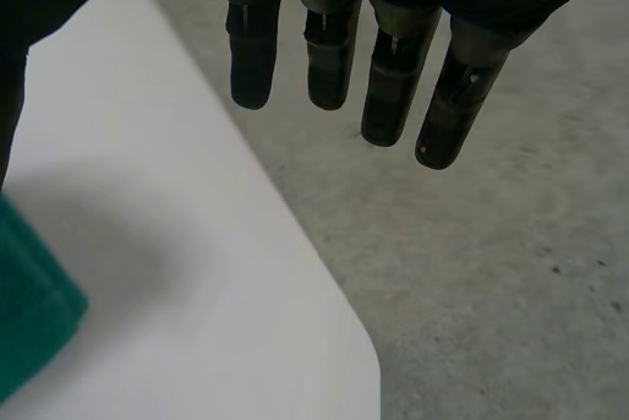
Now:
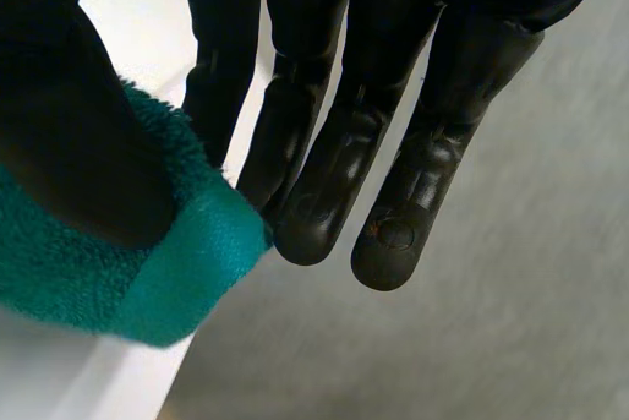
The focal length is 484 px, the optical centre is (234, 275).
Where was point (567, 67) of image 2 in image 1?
out of view
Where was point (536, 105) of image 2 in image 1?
out of view
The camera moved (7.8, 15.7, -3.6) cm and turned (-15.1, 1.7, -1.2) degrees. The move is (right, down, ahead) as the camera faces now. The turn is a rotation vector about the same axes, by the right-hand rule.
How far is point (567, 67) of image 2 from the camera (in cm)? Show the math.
Same point in image 1: out of view, so can't triangulate
Depth by eye ≈ 53.7 cm
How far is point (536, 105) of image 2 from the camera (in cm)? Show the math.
Same point in image 1: out of view, so can't triangulate
Depth by eye ≈ 56.5 cm
